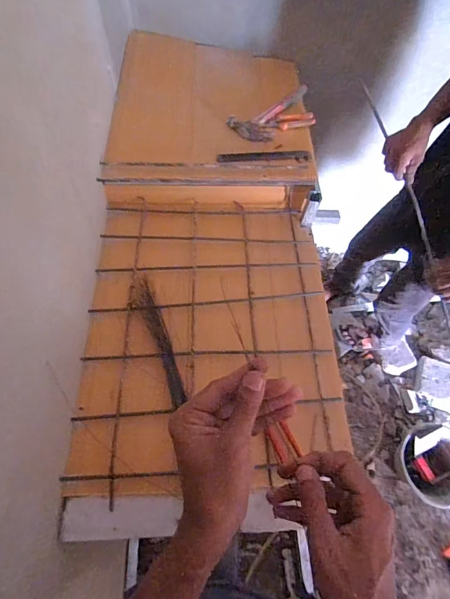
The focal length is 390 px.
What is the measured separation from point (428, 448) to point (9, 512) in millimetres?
1317

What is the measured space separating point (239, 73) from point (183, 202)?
494 millimetres

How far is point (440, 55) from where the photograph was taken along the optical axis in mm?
1110

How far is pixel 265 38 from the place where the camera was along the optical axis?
3.987ft

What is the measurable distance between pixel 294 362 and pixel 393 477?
0.945 meters

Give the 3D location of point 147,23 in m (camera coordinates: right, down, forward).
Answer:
(-0.274, -0.981, 1.347)

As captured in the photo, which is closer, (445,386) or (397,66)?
(397,66)

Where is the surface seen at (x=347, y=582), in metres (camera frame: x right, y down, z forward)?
(0.094, 0.218, 0.309)

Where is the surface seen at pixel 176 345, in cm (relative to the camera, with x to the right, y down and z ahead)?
(-10.2, 9.6, 82.9)

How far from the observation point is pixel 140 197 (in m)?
1.058

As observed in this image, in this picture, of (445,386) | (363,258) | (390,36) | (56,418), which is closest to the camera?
(56,418)

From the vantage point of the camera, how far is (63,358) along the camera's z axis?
28.56 inches

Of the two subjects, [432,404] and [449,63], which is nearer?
[449,63]

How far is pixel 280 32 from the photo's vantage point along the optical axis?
120.6 centimetres

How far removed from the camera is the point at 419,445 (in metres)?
1.352

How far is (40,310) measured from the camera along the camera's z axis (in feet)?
2.027

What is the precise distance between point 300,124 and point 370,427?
115.2 cm

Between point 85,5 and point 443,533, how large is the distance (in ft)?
6.310

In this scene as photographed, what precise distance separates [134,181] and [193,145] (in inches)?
7.92

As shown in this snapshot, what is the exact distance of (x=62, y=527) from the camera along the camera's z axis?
0.691 meters

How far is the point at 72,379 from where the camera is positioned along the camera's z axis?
769 mm

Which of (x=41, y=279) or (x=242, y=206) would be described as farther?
(x=242, y=206)

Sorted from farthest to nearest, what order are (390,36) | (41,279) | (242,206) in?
1. (390,36)
2. (242,206)
3. (41,279)
